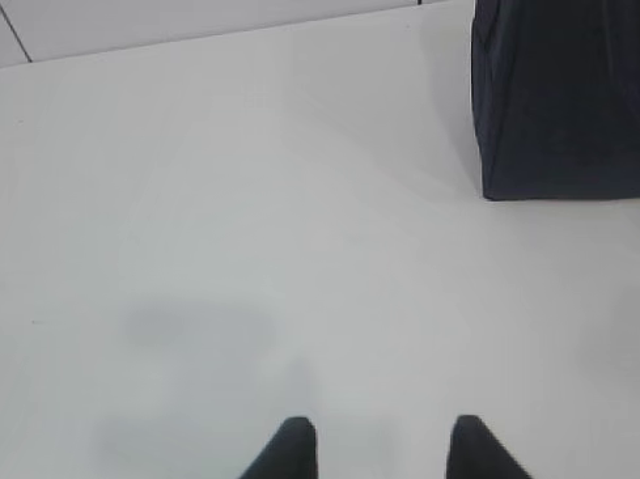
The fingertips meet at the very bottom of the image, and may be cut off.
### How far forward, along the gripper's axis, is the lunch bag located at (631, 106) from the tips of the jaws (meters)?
Around 0.225 meters to go.

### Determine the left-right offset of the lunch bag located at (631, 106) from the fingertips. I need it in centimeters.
12.3 centimeters to the right, approximately.

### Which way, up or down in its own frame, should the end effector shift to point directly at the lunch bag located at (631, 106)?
The gripper should go up.

